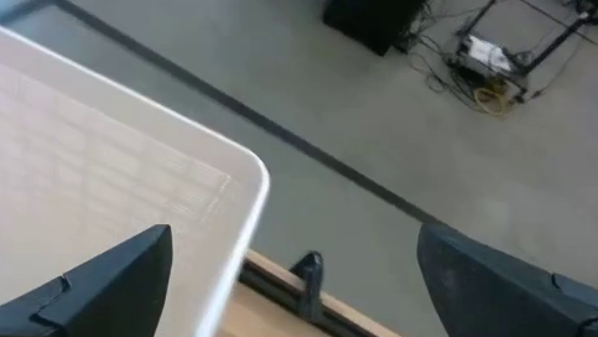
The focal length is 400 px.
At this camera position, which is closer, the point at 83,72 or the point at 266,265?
the point at 83,72

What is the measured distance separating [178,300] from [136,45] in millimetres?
1853

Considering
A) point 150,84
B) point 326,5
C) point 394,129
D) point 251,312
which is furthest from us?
point 326,5

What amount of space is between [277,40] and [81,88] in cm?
227.8

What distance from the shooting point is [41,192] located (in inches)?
13.14

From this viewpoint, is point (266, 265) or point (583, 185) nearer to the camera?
point (266, 265)

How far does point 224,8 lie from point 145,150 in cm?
235.7

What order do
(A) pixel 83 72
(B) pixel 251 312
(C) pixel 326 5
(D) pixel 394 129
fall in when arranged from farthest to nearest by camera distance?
(C) pixel 326 5, (D) pixel 394 129, (B) pixel 251 312, (A) pixel 83 72

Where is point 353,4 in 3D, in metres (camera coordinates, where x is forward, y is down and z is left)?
(2.540, -1.009, -0.329)

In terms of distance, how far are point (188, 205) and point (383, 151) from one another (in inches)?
77.17

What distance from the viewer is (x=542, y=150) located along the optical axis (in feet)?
9.329

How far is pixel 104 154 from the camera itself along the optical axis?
0.936ft

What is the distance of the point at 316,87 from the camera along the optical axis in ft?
7.522

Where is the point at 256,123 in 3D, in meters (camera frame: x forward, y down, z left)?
(1.948, -0.217, 0.207)

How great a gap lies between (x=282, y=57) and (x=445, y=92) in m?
1.179

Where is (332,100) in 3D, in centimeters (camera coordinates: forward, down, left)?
(228.0, -37.4, -18.0)

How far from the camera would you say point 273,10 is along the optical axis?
101.92 inches

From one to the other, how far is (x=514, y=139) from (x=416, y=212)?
1.218 metres

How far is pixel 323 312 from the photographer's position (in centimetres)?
44.6

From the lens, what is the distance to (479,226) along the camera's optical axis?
2146mm

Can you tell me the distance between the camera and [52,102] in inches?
10.33

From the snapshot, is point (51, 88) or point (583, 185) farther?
point (583, 185)

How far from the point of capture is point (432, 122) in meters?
2.537
